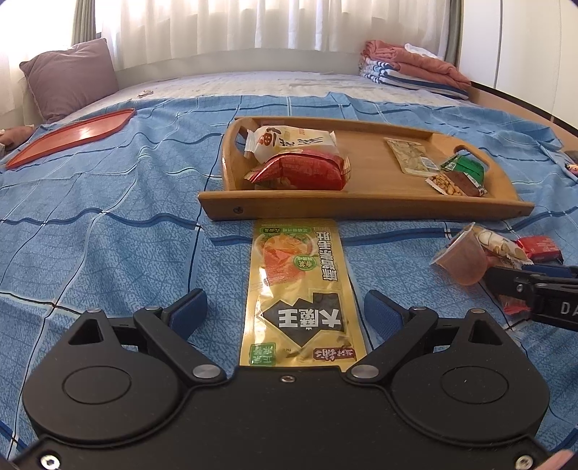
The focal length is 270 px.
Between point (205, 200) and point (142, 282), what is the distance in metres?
0.08

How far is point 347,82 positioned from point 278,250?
1117mm

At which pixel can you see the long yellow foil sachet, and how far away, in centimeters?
[300,293], 15.6 centimeters

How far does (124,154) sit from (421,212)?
0.39m

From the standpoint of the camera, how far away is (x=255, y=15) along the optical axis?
1.15 meters

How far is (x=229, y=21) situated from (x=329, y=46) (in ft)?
1.93

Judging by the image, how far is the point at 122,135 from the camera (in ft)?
1.40

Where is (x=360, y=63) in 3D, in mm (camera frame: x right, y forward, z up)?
(443, 1387, 1006)

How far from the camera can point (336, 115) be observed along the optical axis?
1.606 ft

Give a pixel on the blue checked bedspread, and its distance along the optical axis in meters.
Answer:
[108,246], 0.167 meters

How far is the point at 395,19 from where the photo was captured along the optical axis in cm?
120.9

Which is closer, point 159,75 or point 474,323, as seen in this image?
point 474,323

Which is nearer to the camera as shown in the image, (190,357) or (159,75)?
(190,357)

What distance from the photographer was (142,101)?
60.6cm

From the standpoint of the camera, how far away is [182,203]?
8.50 inches

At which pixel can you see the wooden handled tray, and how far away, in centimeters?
(365,208), 21.3 centimeters

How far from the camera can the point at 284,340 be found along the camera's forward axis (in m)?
0.13

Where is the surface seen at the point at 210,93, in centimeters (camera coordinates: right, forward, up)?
(-25.3, 77.4, 43.7)

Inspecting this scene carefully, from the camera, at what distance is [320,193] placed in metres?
0.21

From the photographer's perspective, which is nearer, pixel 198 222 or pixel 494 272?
pixel 494 272
